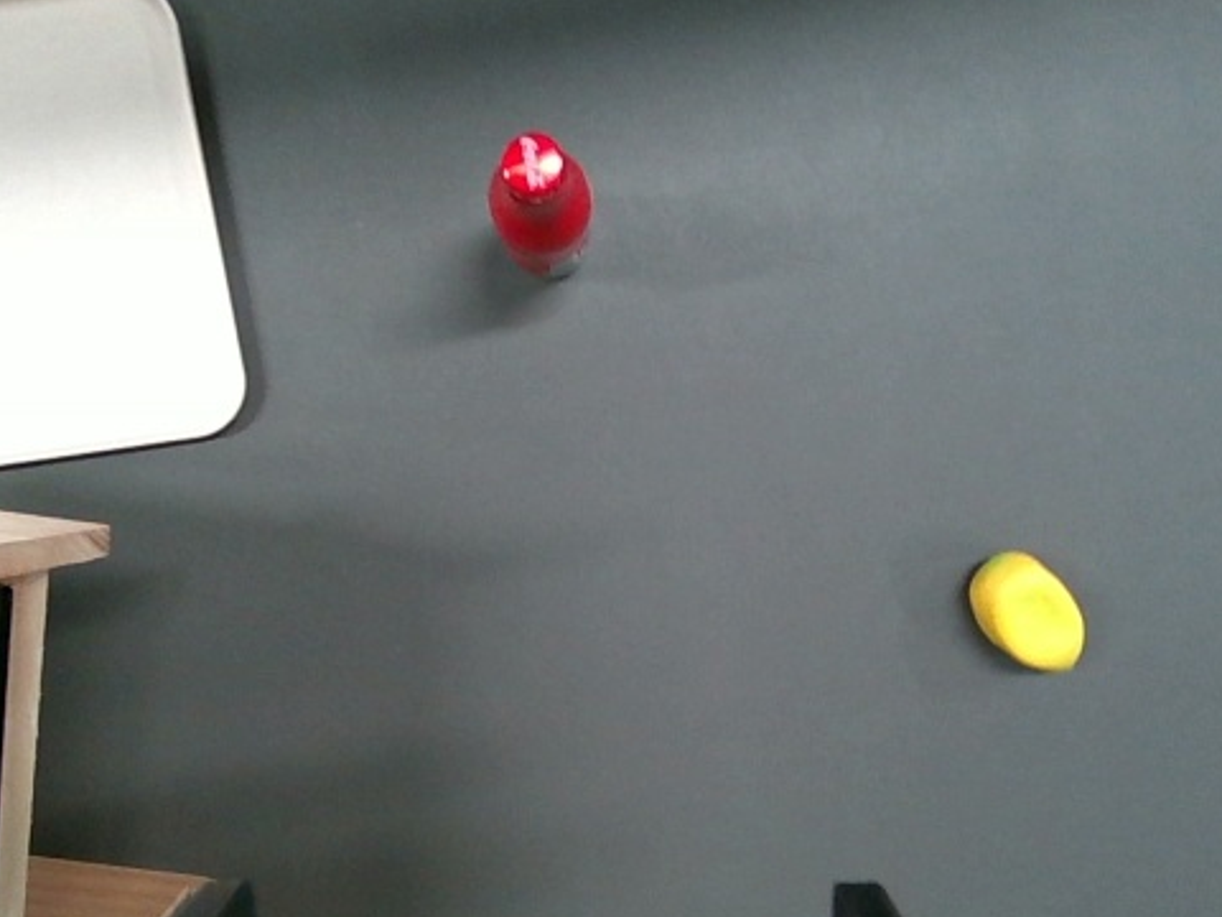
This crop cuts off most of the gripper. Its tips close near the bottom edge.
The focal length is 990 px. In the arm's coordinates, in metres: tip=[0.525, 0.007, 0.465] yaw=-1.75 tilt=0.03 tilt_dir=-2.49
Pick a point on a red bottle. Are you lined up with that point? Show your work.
Red bottle: pixel (538, 202)
Spot straight below the gripper: (565, 534)
Offset right in the picture ≈ -0.007 m
Offset up in the picture ≈ 0.171 m
Picture right, in the arm's axes = (cos(yaw), sin(yaw)) = (cos(-1.75), sin(-1.75)) = (-0.178, -0.984)
Picture up, in the arm's axes = (-sin(yaw), cos(yaw)) = (0.984, -0.178)
Move = offset right · picture right + offset up · picture up = -0.007 · (-0.178, -0.984) + 0.171 · (0.984, -0.178) = (0.170, -0.024) m
New position = tip + move = (0.525, 0.007) + (0.170, -0.024) = (0.695, -0.017) m
Distance to move = √(0.170² + (-0.024)²) = 0.172 m
Lined up (within 0.02 m)? 0.172 ≥ 0.02, so no
